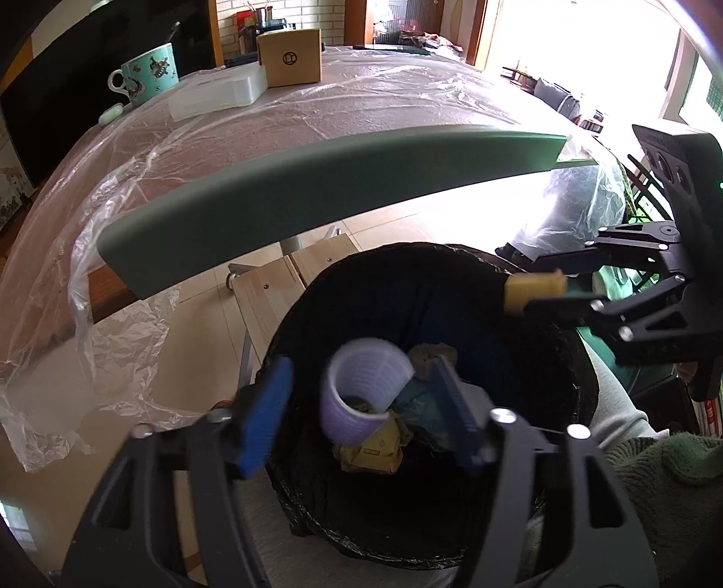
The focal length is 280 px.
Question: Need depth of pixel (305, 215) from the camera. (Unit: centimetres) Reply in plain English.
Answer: The distance from the camera to pixel (305, 215) is 11.1 cm.

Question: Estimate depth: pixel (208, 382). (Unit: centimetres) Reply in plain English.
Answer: Pixel (208, 382) is at a depth of 77.3 cm.

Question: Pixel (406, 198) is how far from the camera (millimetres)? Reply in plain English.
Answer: The distance from the camera to pixel (406, 198) is 132 mm.

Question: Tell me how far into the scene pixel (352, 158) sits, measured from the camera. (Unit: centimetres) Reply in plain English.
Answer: Measured from the camera, pixel (352, 158) is 10.0 cm away.

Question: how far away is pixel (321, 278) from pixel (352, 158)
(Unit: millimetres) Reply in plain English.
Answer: Measured point to point, pixel (352, 158) and pixel (321, 278) are 107 mm apart.

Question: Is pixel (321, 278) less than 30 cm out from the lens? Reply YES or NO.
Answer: YES.

